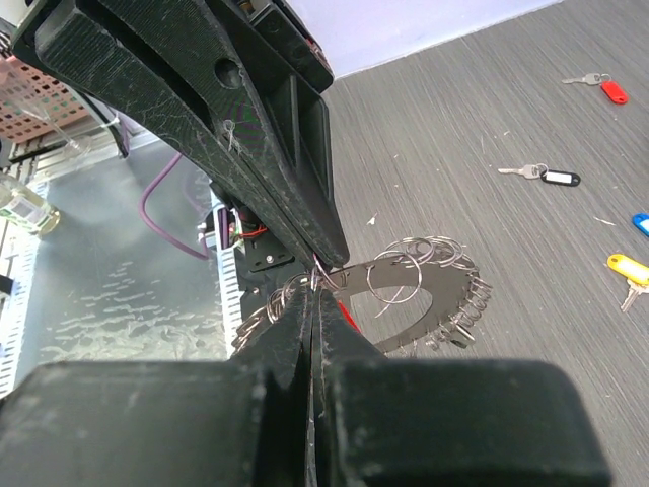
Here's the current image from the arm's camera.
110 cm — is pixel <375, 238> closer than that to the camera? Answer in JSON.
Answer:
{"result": true}
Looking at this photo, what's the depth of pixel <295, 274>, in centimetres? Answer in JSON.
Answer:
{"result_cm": 55.3}
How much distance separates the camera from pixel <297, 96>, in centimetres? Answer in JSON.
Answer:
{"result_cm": 17.0}
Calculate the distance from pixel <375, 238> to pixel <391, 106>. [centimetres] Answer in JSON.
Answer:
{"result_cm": 25.9}
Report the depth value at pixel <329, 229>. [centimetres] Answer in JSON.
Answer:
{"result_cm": 15.5}
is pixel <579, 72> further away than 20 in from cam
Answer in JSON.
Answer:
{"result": true}
